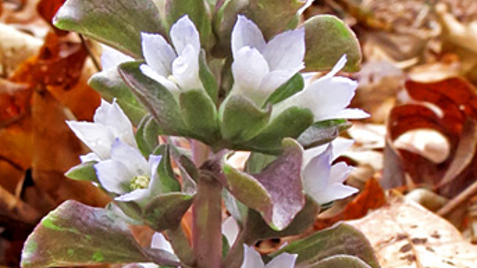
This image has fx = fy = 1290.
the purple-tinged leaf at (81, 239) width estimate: 0.9 centimeters.
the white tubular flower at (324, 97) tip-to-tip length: 1.1 centimeters.
